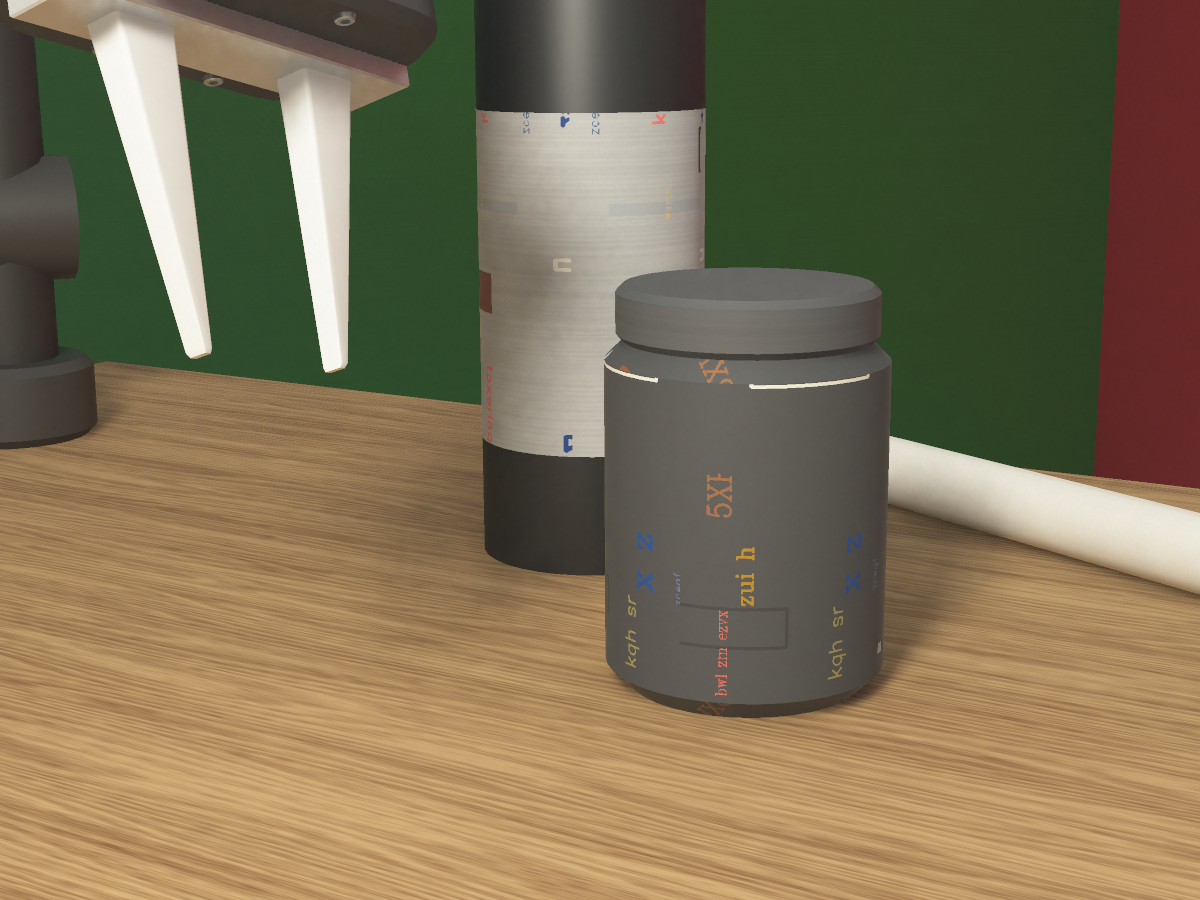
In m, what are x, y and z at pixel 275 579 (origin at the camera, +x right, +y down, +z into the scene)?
(-0.106, 0.042, 0.607)

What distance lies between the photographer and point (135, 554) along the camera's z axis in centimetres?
63.7

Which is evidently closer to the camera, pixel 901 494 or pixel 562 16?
pixel 562 16

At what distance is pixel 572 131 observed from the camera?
1.896 feet

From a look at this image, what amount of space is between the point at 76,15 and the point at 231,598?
9.62 inches

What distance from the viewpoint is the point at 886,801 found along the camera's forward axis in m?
0.430

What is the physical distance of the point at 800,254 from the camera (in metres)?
3.386

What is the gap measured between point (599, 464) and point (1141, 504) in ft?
0.574

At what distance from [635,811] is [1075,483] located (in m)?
0.260

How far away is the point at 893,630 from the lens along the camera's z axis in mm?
552

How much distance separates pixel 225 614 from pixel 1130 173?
3387mm

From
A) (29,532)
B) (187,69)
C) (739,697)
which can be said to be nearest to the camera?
(187,69)

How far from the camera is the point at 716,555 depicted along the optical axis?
1.535ft

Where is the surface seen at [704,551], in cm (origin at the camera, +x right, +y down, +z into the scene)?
(2.6, 2.6, 46.9)

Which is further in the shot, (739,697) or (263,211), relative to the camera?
(263,211)

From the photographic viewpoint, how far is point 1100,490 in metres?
0.614

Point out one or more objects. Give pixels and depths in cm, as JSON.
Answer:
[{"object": "jar", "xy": [746, 489], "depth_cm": 46.3}]

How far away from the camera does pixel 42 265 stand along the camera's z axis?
0.802 metres
